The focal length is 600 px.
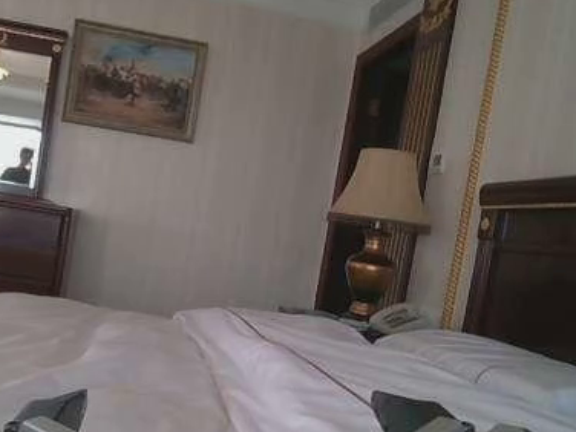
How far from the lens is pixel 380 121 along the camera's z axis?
3894 millimetres

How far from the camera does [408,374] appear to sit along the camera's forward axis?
3.165ft

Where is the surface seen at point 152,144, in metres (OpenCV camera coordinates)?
(-0.838, -0.438, 3.666)

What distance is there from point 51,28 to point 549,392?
3.241 m

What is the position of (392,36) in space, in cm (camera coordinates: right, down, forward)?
(55.7, -97.6, 346.8)

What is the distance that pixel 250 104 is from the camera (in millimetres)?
3834

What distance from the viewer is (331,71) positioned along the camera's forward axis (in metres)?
3.976

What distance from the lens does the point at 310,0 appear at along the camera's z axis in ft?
12.913

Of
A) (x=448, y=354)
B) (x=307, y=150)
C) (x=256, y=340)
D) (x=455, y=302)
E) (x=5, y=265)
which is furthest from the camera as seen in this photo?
(x=307, y=150)

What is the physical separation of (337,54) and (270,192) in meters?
0.979

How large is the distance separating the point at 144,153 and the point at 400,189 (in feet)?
5.781

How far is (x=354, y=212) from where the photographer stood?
252.9 cm

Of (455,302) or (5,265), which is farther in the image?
(5,265)

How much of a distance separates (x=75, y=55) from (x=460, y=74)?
7.143 ft

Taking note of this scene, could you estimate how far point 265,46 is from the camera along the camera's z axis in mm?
3859

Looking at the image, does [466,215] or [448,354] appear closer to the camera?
[448,354]

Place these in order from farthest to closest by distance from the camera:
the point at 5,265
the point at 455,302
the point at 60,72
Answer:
1. the point at 60,72
2. the point at 5,265
3. the point at 455,302

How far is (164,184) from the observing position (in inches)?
145.14

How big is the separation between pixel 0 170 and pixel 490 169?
2656 mm

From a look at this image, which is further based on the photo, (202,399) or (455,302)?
(455,302)

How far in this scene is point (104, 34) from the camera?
11.730ft

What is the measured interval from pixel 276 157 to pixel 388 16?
102.7 centimetres

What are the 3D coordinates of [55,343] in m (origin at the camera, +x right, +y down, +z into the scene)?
(-0.441, 0.243, 1.080)
